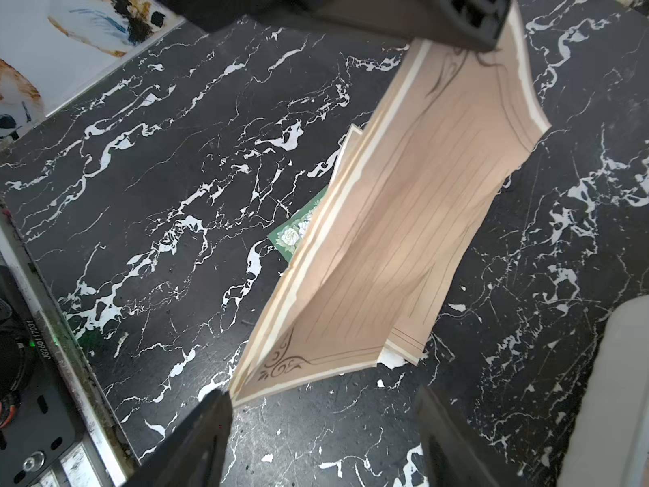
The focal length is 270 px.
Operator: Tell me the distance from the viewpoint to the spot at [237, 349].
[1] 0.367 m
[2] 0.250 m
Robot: 2
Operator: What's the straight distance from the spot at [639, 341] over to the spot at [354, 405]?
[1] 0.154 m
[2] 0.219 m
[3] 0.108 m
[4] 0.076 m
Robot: 2
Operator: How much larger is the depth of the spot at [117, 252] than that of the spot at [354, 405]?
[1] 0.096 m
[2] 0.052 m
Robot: 2
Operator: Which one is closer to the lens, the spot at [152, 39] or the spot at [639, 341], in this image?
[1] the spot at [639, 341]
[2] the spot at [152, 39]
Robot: 1
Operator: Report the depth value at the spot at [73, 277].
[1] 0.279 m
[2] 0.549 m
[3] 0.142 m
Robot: 1
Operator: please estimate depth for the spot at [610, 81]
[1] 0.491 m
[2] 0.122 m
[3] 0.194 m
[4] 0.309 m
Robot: 4
